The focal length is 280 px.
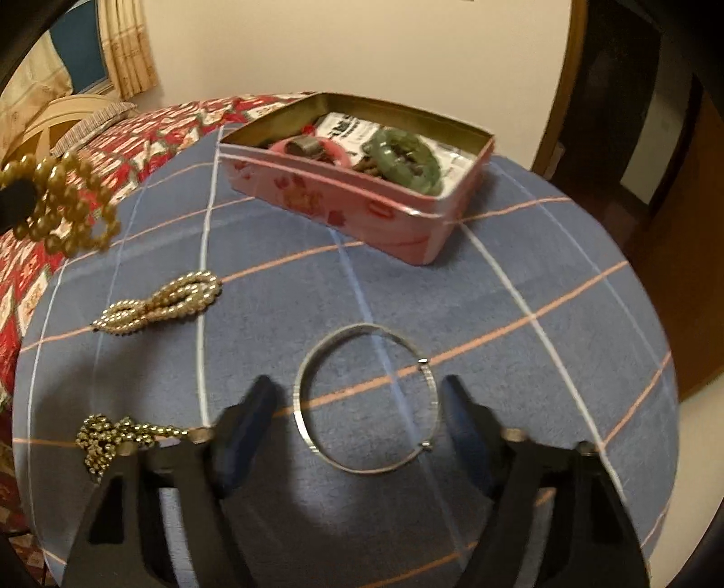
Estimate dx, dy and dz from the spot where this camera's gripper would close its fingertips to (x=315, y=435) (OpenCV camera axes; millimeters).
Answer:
(-18, 17, -20)

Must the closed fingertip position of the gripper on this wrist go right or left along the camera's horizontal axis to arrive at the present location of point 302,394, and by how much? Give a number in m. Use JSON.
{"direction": "left", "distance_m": 0.024}

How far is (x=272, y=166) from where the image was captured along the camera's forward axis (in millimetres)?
166

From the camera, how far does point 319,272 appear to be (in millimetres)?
159

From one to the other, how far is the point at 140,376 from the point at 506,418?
0.638ft

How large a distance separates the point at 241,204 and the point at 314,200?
0.08 meters

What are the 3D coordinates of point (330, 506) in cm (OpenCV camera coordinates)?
(-0.9, 7.9, 9.0)

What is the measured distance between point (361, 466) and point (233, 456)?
0.06 metres

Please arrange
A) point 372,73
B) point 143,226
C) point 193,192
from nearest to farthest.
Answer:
point 143,226, point 193,192, point 372,73

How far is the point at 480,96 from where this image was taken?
2.754 ft

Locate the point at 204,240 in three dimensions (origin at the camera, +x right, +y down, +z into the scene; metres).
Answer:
(-0.111, -0.051, 0.180)

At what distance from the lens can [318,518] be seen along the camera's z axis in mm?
87

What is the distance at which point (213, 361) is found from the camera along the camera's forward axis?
5.04 inches

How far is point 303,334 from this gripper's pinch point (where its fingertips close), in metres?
0.04

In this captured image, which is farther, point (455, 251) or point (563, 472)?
point (455, 251)

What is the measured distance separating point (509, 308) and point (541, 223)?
104 millimetres

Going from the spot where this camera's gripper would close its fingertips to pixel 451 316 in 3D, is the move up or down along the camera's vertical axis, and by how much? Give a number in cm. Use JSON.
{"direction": "up", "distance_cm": 3.2}

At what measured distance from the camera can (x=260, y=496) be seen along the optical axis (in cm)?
9.2

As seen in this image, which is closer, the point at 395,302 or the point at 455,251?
the point at 395,302

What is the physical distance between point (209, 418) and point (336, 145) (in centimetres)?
22.9

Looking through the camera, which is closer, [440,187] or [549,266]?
[549,266]

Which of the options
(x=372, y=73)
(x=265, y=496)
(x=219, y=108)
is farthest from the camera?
(x=372, y=73)

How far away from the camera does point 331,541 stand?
0.08 metres

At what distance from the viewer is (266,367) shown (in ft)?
0.42

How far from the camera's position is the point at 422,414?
0.11m

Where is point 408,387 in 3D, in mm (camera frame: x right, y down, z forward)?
(25, 36, 121)

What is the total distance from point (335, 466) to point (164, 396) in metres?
0.10
